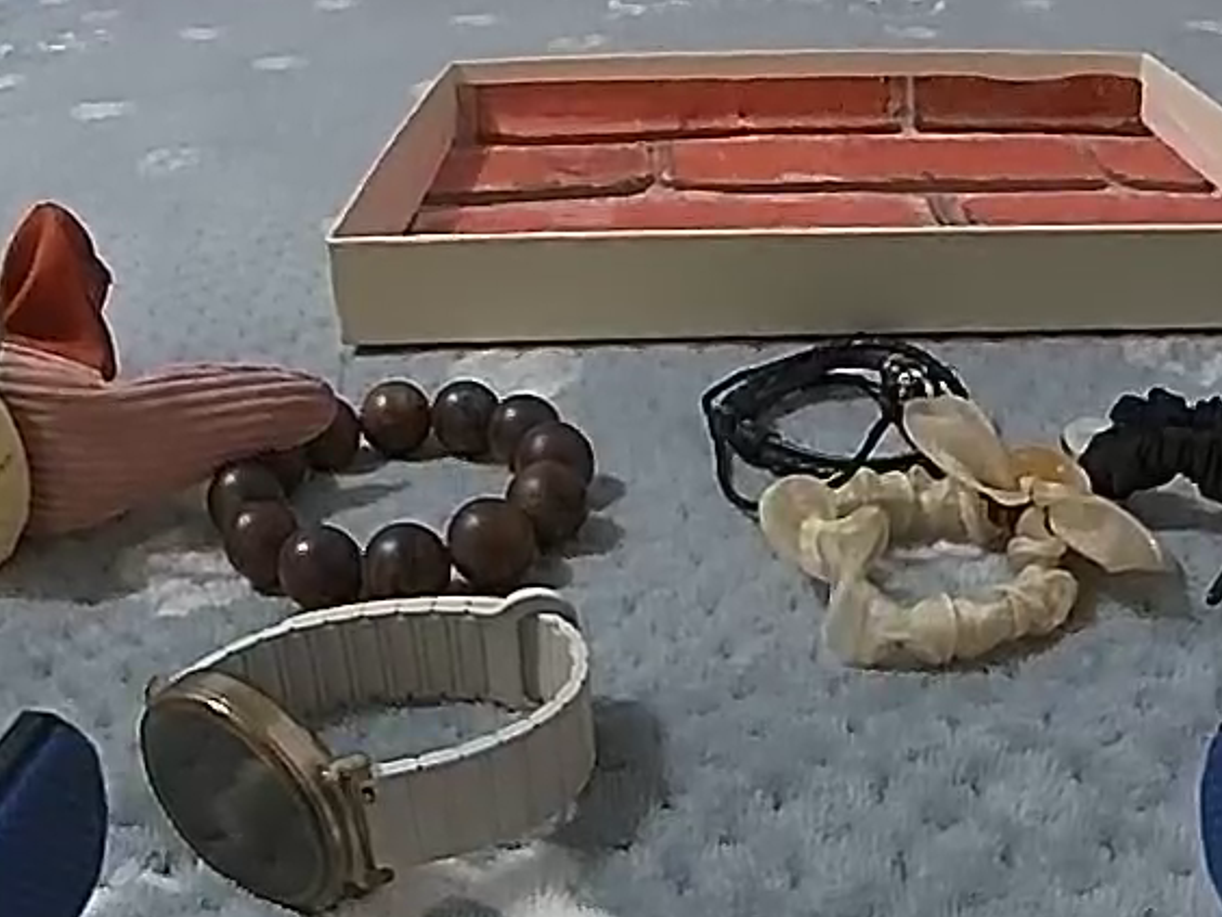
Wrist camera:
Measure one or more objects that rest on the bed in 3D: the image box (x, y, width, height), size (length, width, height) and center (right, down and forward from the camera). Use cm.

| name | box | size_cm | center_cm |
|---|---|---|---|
| wristwatch | [141, 590, 453, 327] | [7.3, 5.9, 3.4] | [-4.1, 4.5, 22.5] |

